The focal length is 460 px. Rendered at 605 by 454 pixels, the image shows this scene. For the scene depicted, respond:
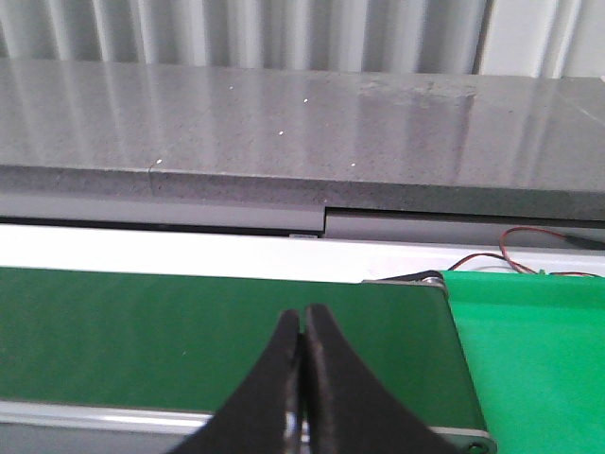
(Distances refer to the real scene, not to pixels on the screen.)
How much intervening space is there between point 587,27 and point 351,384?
1.215 metres

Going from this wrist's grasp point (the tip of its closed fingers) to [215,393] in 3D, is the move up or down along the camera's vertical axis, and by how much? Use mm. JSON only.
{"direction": "down", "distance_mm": 94}

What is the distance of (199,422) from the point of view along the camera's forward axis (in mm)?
318

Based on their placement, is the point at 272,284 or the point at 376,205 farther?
the point at 376,205

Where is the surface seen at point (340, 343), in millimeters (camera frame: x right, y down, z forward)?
(8, 25, 91)

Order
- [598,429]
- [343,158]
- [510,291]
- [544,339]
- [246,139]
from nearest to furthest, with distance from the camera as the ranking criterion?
[598,429], [544,339], [510,291], [343,158], [246,139]

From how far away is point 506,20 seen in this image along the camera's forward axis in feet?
3.389

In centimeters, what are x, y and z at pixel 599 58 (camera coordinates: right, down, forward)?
(67.7, -35.6, 105.7)

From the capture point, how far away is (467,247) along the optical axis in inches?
24.40

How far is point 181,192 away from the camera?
60.5 centimetres

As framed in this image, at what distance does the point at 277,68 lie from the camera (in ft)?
3.580

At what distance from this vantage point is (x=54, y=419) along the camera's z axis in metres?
0.326

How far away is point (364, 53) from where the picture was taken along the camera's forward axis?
42.51 inches

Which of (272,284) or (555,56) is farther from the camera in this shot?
(555,56)

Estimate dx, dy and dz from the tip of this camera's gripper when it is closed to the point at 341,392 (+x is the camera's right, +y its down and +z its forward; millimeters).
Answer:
(4, -4, -42)

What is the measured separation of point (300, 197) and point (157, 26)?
2.248 ft

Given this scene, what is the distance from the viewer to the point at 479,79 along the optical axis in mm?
1060

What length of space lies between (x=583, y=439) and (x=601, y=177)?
0.364m

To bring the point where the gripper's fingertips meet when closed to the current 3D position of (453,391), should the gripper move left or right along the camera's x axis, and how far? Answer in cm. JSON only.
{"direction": "right", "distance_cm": 10.6}

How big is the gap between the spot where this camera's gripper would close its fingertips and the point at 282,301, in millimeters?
302

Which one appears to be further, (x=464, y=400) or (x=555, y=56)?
(x=555, y=56)

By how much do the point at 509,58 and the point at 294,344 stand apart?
1163 mm

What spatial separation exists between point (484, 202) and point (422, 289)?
0.214m

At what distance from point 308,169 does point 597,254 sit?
389mm

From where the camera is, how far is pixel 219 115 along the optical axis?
31.33 inches

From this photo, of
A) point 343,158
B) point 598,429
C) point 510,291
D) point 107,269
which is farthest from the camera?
point 343,158

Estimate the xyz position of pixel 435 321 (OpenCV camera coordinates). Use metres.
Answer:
(0.114, 0.088, 0.393)
